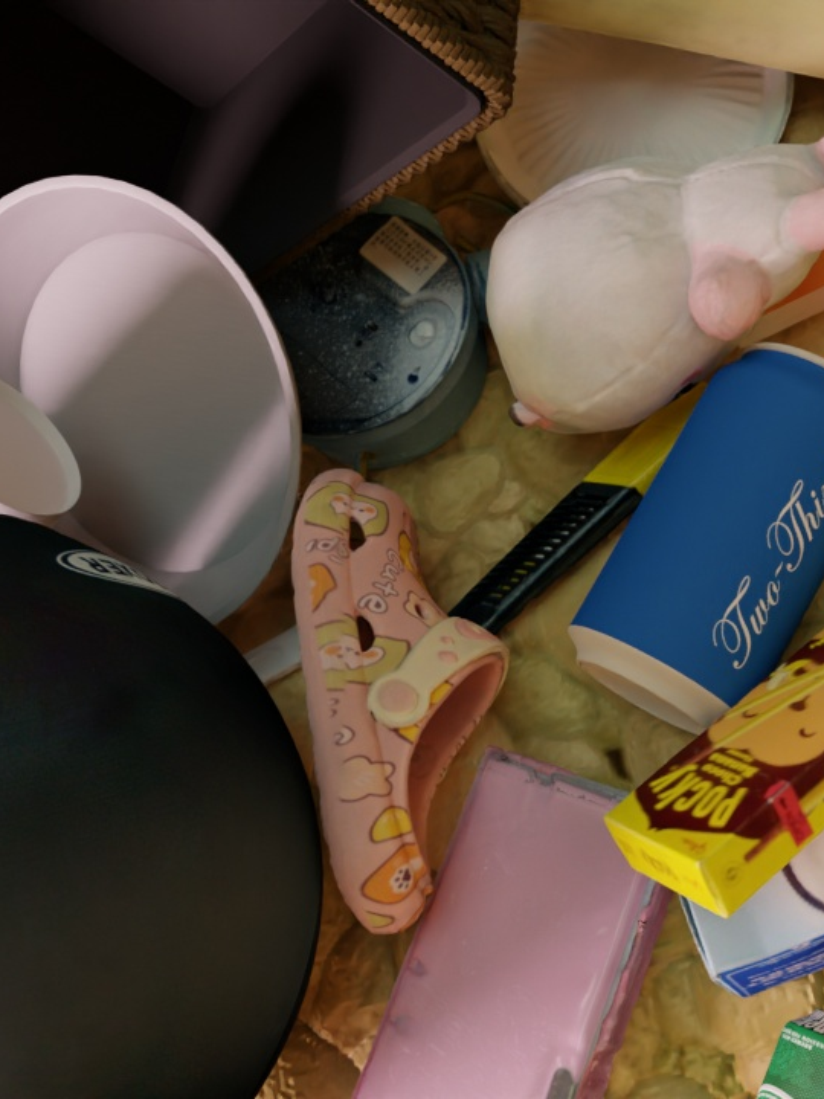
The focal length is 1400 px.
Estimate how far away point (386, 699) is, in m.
0.521
